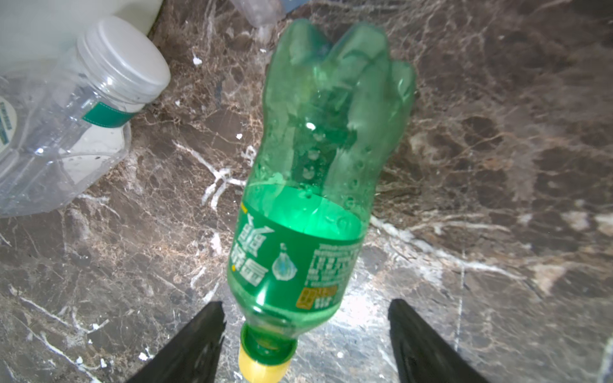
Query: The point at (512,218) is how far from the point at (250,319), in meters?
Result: 0.137 meters.
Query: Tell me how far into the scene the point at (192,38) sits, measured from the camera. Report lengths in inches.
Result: 5.8 inches.
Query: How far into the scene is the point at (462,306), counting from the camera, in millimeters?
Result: 122 millimeters.
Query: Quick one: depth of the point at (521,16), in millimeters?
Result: 99 millimeters.
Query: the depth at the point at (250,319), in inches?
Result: 3.7 inches.
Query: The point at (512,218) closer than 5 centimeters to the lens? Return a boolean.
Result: False
